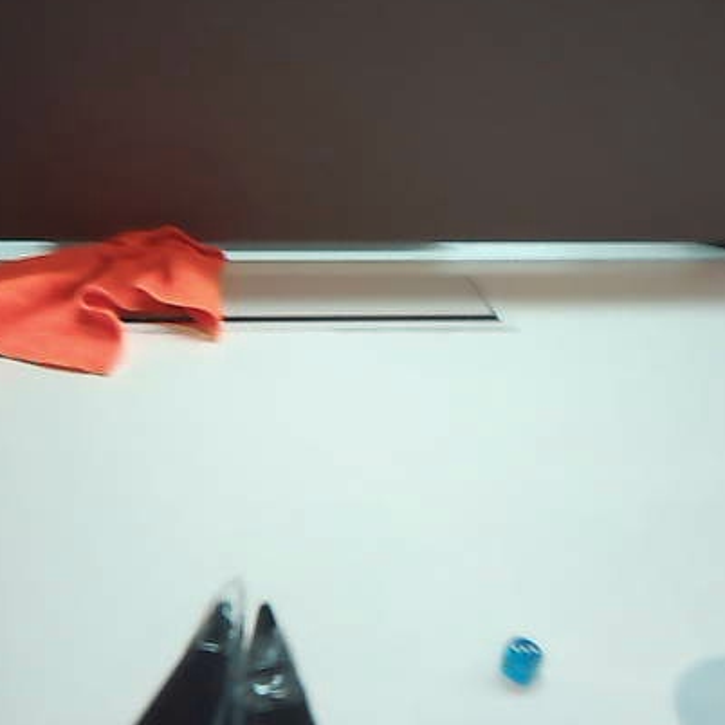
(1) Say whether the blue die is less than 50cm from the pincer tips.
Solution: yep
